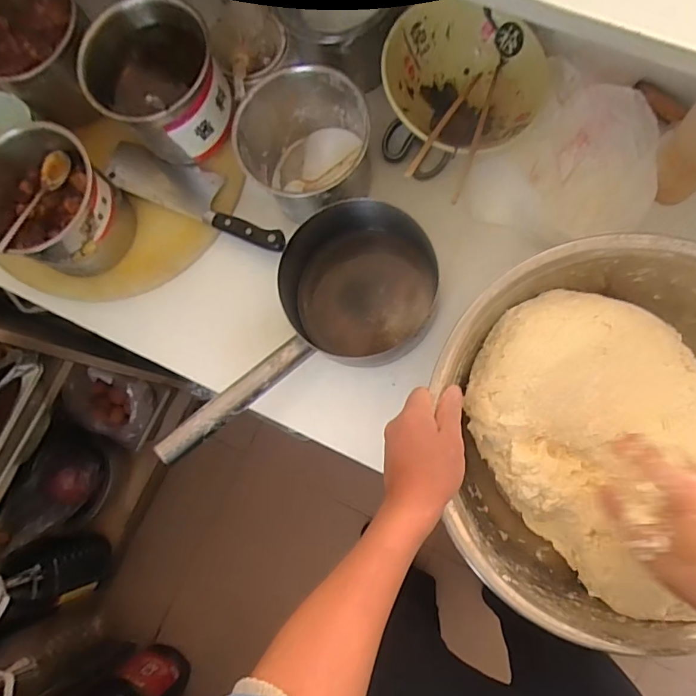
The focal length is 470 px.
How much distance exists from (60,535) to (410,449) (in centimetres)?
102.5

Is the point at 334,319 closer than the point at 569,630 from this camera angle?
No

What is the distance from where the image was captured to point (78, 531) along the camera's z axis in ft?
3.662

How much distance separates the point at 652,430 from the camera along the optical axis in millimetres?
445

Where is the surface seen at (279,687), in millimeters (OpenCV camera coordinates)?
(-43, 214, 280)

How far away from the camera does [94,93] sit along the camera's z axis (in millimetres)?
605

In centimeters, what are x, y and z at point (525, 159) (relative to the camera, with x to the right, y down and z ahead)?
(22.4, -23.2, 60.1)

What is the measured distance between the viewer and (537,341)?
457mm

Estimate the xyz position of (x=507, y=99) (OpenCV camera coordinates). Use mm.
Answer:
(201, -303, 607)

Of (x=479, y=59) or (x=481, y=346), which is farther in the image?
(x=479, y=59)

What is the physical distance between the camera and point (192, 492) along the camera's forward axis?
130.8 cm

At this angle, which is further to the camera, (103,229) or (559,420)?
(103,229)

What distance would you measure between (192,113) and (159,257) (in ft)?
0.582

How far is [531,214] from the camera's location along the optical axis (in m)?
0.555

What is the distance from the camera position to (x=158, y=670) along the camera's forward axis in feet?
3.544

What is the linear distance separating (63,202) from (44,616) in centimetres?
93.3

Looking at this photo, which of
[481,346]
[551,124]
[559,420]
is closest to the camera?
[559,420]

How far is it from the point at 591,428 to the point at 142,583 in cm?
122.7

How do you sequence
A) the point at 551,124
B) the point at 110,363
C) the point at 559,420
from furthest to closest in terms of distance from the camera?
the point at 110,363
the point at 551,124
the point at 559,420

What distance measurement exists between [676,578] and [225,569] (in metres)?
1.244

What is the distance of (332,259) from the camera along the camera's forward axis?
0.613 metres

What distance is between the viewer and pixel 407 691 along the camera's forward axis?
545mm

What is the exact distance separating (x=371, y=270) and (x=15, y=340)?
597 mm
